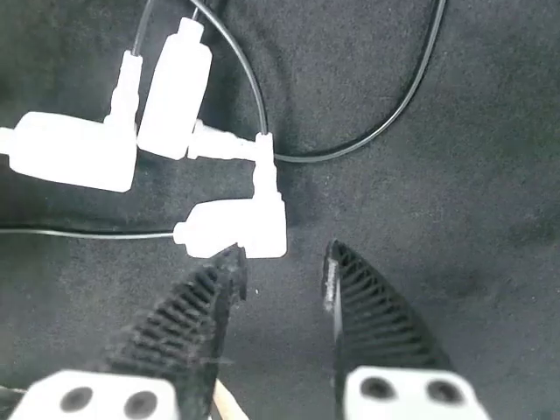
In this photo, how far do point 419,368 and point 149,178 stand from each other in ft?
0.54

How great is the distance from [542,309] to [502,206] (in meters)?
0.08

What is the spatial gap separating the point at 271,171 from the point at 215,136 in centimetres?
3.1

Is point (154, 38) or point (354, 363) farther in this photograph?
point (154, 38)

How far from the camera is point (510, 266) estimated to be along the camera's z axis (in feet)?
0.74

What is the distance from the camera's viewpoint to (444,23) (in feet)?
0.58

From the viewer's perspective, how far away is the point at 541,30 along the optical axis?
178 millimetres

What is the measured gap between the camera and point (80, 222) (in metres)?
0.22

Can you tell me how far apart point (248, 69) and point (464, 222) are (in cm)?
13.9

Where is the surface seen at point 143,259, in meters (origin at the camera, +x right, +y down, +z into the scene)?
(-0.074, 0.031, 0.224)

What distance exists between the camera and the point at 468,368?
253mm

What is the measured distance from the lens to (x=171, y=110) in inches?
6.47

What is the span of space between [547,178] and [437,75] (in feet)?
0.27

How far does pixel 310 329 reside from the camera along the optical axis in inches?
9.53

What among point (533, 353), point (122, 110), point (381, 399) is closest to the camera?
point (381, 399)

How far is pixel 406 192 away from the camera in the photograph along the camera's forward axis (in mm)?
208

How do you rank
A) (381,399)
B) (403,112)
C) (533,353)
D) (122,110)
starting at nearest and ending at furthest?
1. (381,399)
2. (122,110)
3. (403,112)
4. (533,353)

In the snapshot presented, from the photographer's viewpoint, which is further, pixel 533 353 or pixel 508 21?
pixel 533 353

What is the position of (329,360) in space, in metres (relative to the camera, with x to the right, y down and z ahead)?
(0.034, 0.098, 0.251)

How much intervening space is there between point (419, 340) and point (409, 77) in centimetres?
13.5

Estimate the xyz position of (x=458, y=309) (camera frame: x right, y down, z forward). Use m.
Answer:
(0.108, 0.062, 0.236)

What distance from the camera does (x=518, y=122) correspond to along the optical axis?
0.19m

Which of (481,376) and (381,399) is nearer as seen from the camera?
(381,399)
